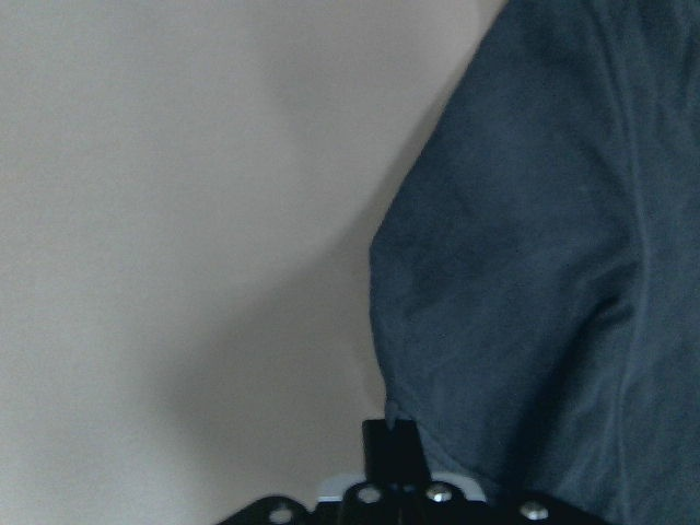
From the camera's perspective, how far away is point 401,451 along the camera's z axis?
0.133 m

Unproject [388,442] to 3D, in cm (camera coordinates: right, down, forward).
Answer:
(1.0, 4.7, 13.6)

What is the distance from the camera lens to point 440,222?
0.188 m

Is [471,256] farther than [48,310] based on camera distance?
Yes

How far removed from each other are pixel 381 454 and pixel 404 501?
0.018 meters

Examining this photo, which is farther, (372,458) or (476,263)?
(476,263)

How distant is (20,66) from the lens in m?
0.144

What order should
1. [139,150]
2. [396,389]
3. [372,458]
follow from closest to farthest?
[372,458]
[139,150]
[396,389]

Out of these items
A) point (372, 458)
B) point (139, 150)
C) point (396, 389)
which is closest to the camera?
point (372, 458)

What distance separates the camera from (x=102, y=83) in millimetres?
149

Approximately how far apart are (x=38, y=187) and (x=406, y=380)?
13.0 cm

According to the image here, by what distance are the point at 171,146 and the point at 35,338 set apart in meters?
0.068

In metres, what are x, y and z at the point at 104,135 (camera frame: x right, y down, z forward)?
(-0.072, -0.038, 0.149)

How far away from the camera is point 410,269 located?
0.183 m

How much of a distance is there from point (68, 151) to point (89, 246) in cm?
2.8

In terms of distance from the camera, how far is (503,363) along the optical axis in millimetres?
195

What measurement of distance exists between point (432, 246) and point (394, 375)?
49mm

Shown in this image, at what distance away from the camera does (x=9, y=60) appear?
143 mm

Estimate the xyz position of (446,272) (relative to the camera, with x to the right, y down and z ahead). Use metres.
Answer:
(0.035, 0.003, 0.187)

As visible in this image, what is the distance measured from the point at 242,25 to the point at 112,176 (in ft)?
0.202

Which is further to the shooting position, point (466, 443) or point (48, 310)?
point (466, 443)

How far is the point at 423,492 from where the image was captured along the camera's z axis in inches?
4.54

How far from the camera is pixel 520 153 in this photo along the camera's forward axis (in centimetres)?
19.8
